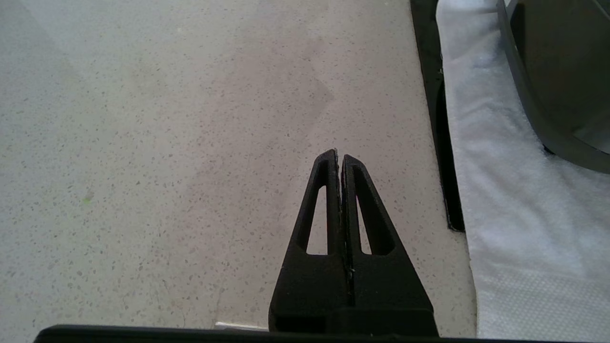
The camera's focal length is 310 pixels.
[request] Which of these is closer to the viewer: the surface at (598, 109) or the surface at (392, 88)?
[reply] It looks like the surface at (598, 109) is nearer.
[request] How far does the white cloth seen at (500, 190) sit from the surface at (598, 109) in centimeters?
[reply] My estimate is 11.1 centimetres.
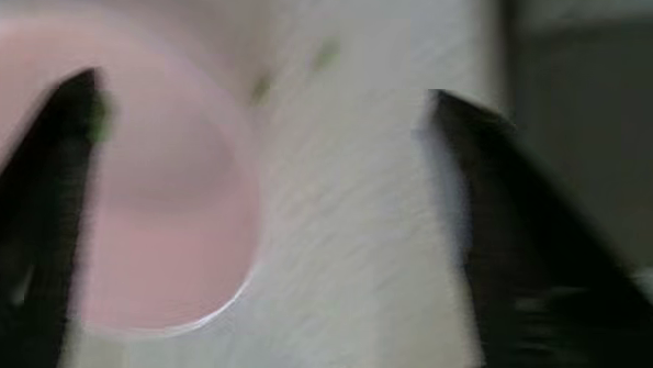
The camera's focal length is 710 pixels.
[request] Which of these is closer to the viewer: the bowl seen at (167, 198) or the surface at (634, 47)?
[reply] It looks like the surface at (634, 47) is nearer.
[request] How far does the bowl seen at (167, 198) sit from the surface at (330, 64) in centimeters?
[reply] My estimate is 8.2 centimetres.
